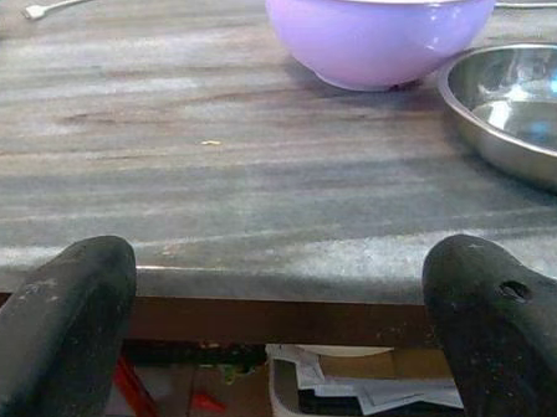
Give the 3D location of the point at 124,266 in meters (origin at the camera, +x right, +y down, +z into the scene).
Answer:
(-0.029, 0.011, 0.095)

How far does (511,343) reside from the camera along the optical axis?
72mm

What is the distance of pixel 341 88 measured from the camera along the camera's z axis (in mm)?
313

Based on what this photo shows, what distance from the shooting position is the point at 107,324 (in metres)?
0.082

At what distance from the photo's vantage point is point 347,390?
2.161 feet

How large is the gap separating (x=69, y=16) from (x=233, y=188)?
0.976ft

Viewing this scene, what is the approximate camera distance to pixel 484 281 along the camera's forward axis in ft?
0.270

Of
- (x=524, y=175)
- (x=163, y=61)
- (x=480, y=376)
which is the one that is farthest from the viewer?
(x=163, y=61)

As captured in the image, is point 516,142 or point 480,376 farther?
point 516,142

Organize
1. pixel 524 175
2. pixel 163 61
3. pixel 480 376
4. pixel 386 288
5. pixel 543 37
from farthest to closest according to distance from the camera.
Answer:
pixel 543 37
pixel 163 61
pixel 524 175
pixel 386 288
pixel 480 376

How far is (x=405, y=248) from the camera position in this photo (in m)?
0.201

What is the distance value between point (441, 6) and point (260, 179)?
0.390ft

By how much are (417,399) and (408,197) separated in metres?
0.510

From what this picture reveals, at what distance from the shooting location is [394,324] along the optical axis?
201 mm

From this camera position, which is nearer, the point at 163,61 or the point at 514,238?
the point at 514,238

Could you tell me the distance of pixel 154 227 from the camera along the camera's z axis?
207mm

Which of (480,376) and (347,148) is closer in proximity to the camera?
(480,376)

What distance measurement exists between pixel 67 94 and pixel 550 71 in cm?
27.6

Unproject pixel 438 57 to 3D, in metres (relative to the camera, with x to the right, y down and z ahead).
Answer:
(0.083, -0.079, 0.274)

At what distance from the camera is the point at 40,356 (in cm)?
6.0

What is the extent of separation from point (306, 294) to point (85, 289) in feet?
0.420

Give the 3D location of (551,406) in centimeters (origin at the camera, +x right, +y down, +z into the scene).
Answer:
(3.4, 2.5, 6.4)
